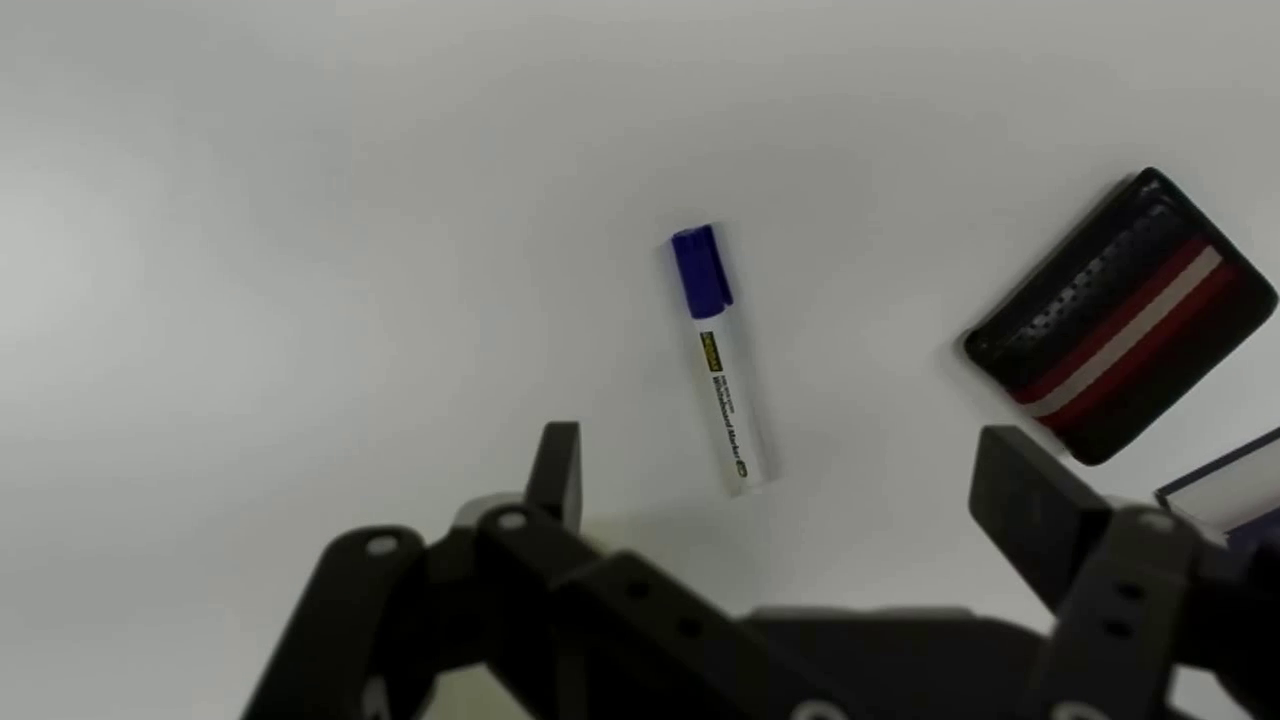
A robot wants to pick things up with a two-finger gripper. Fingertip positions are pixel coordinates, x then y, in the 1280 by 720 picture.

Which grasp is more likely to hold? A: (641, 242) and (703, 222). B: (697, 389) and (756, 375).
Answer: B

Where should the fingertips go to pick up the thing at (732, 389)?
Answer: [[685, 372], [759, 352]]

